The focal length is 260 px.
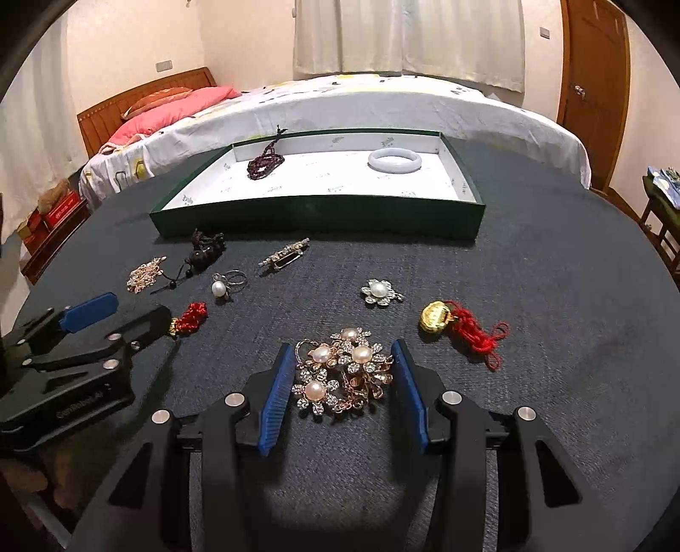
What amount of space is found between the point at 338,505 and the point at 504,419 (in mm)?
79

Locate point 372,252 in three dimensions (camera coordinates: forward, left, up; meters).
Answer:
(0.192, -0.022, 0.024)

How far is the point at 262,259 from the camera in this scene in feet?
0.649

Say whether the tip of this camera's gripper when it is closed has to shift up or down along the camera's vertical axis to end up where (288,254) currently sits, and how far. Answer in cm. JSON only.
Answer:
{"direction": "up", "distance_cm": 5.9}

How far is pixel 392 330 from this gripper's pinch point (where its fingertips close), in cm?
3.4

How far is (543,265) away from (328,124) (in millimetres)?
520

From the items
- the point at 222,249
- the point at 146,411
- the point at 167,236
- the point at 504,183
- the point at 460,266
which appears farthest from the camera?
the point at 504,183

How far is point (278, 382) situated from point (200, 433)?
0.035 meters

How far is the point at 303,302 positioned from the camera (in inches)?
6.53

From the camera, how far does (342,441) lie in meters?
0.106

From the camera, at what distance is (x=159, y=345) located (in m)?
0.149

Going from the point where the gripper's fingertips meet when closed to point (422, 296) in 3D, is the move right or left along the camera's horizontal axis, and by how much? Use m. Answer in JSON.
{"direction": "right", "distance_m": 0.049}

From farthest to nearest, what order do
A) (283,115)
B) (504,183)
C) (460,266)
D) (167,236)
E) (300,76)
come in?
(300,76) > (283,115) > (504,183) > (167,236) > (460,266)

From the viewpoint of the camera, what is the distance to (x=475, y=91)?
1085 mm

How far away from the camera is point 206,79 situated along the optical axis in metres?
1.469

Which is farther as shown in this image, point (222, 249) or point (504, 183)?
point (504, 183)

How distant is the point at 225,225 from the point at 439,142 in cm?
29.6

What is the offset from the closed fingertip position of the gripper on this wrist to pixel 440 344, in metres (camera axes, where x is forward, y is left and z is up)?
(0.007, -0.053, 0.003)

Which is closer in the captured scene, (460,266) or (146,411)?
(146,411)

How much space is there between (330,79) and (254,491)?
1639mm

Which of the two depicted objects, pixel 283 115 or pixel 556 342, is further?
pixel 283 115

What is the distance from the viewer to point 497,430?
6.1 cm

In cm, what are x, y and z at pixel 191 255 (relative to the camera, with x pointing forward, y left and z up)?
(19.2, 12.8, 2.4)

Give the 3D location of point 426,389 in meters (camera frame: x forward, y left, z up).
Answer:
(0.081, -0.029, -0.036)

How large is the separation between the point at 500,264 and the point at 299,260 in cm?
15.3

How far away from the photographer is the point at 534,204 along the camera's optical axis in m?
0.231

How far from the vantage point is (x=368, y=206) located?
0.186 meters
